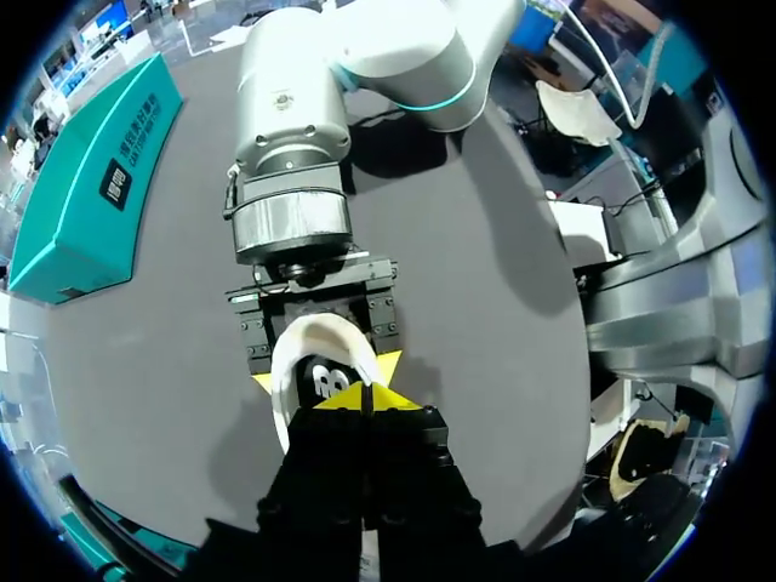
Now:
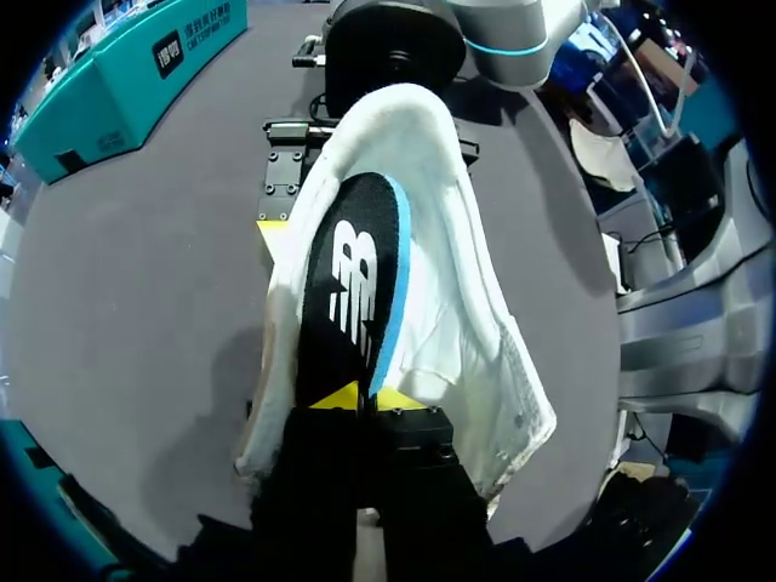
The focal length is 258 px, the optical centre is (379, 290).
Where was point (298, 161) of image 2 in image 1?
[262, 327]
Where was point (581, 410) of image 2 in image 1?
[545, 417]
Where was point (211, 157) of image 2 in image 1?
[196, 290]
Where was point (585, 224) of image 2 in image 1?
[542, 240]
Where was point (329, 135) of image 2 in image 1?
[277, 294]
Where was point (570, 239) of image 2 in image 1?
[524, 268]
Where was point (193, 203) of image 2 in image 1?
[199, 336]
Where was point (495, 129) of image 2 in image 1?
[439, 170]
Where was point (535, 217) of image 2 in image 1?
[482, 263]
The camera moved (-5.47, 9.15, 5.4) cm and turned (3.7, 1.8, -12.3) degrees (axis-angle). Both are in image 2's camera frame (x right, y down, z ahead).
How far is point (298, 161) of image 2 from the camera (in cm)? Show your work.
In image 1: (262, 327)
Lens distortion: too large to triangulate
Depth ≈ 12.5 cm
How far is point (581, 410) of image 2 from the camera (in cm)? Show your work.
In image 1: (545, 417)
Lens distortion: too large to triangulate
Depth ≈ 19.2 cm
